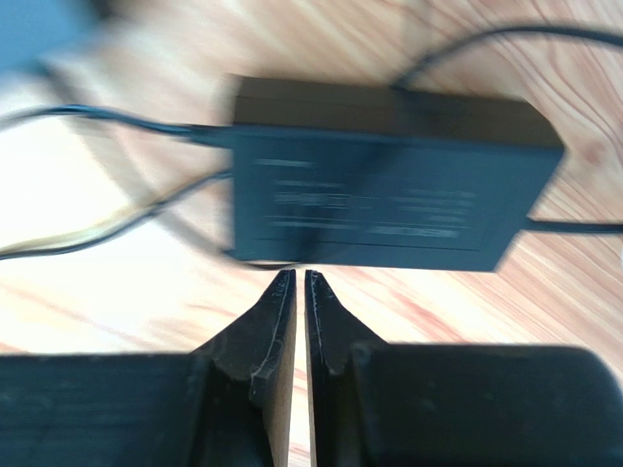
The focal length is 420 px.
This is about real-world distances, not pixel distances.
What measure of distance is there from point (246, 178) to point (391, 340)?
0.16 metres

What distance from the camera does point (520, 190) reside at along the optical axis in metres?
0.14

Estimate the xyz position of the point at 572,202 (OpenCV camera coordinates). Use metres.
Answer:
(0.115, -0.014, 0.187)

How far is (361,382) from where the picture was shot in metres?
0.03

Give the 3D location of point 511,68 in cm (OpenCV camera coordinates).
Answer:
(7.1, -5.9, 15.0)

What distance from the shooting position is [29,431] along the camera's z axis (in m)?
0.03

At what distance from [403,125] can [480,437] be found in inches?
4.30

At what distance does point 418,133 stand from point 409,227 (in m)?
0.03

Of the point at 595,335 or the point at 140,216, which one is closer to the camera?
the point at 140,216

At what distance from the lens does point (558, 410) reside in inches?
1.23

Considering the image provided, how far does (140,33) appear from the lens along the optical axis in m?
0.14

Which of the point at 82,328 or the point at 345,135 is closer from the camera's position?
the point at 345,135

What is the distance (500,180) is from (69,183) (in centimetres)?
17.4

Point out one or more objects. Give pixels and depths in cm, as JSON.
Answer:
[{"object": "power adapter", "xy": [388, 185], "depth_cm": 13.3}]

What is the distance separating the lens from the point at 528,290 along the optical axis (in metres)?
0.22

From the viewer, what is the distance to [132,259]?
0.21 metres

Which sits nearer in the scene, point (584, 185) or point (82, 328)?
point (584, 185)

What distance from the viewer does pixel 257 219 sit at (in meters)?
0.14
